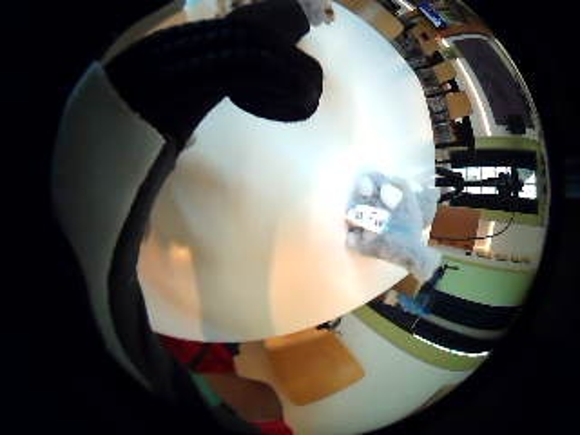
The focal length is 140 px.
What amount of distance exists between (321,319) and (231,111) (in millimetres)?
301

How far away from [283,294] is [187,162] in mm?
175

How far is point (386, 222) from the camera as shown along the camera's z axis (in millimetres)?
112

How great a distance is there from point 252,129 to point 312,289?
7.84 inches

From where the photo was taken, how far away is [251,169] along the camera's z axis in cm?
12.1

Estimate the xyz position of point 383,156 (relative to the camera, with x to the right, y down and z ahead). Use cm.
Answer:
(14.2, -8.4, 18.6)

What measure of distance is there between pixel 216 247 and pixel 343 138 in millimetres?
189

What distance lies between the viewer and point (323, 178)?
150mm

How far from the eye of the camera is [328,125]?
145mm

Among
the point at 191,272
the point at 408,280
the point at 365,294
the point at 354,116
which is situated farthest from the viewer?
the point at 408,280

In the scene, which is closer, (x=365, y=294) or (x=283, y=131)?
(x=283, y=131)

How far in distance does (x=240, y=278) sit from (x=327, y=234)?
0.110 metres

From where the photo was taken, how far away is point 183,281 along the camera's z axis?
4.16 inches

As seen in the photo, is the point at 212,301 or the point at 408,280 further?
the point at 408,280

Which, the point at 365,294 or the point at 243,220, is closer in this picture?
the point at 243,220

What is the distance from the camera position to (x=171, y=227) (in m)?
0.098

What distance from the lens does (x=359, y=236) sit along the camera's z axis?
0.148m

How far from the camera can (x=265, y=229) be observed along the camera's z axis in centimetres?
13.3

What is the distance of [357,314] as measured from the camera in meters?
0.991

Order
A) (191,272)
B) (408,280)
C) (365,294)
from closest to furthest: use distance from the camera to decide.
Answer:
1. (191,272)
2. (365,294)
3. (408,280)

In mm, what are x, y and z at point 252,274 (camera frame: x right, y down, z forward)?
(-44, 69, 133)

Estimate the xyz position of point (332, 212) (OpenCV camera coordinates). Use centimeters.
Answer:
(4.5, 0.5, 16.0)

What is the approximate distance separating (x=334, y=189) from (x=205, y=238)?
0.481 ft
